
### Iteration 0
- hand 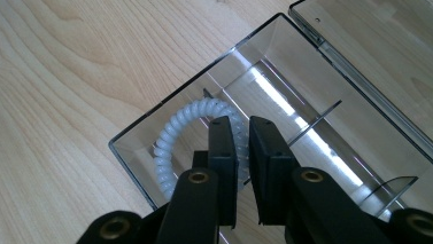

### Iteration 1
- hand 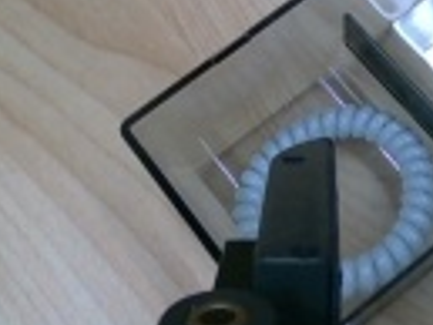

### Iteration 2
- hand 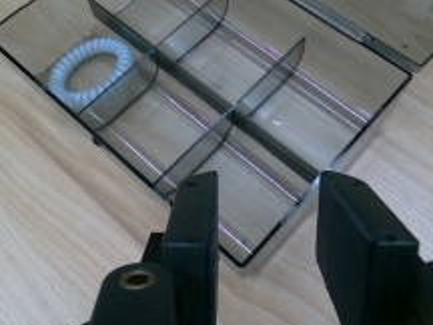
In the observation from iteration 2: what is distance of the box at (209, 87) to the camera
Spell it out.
twenty-six centimetres

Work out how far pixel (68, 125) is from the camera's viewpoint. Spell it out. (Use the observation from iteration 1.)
twenty-two centimetres

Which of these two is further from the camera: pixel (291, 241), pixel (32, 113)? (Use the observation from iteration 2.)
pixel (32, 113)

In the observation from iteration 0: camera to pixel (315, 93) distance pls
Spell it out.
eighteen centimetres

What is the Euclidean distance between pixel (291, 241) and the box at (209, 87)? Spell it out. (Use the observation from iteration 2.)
ten centimetres

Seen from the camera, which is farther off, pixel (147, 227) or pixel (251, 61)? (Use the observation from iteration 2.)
pixel (251, 61)

